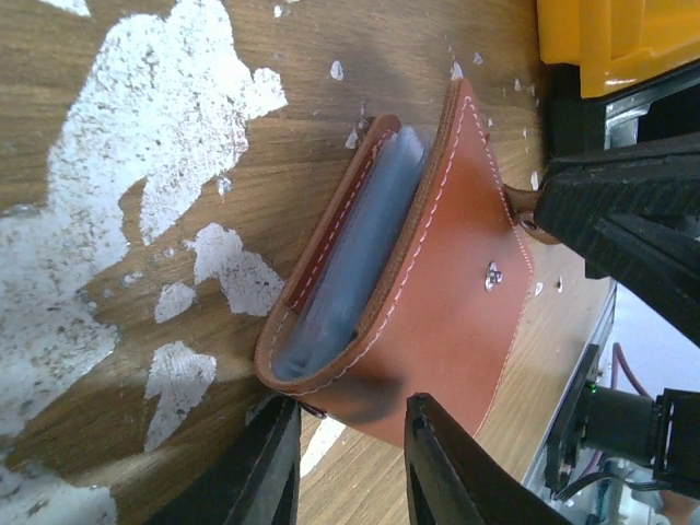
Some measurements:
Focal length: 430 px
Along the direction of approach, how far does the orange bin @ (x=623, y=43) lie ahead of the tips? No need to be exact. Answer: 136 millimeters
To center the gripper on the card holder @ (x=435, y=328), go left or right? Answer: right
If the gripper were to line up with the orange bin @ (x=623, y=43), would it shift left or right? Answer: right
fingertips to the card holder @ (x=435, y=328), forward component along the gripper's pointing direction only? No need to be exact. Answer: 15 millimeters
